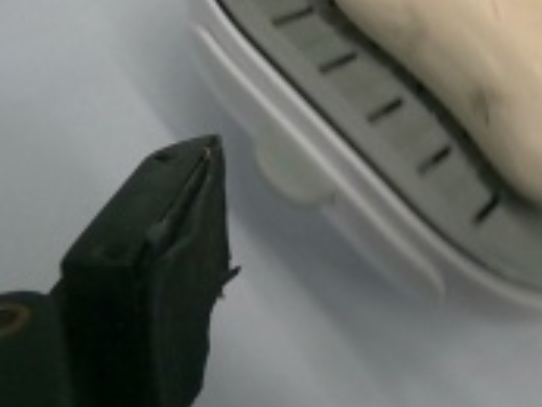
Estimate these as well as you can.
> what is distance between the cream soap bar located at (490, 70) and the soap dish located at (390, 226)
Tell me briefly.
About 43mm.
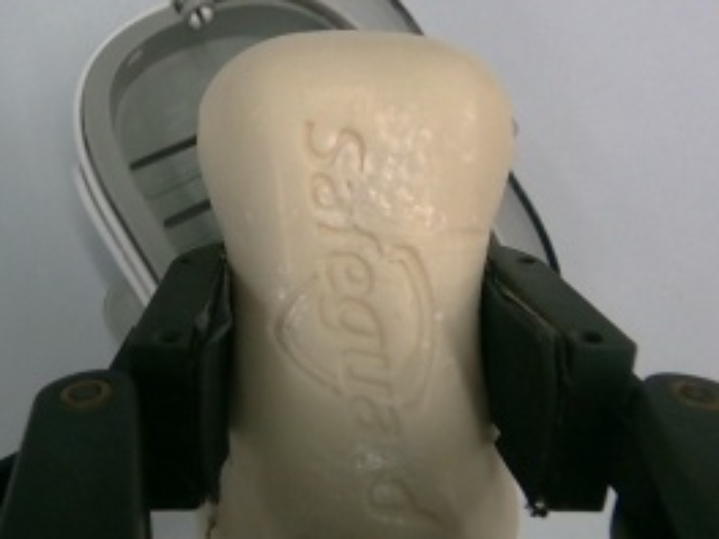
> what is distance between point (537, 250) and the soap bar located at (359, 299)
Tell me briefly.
About 141mm.
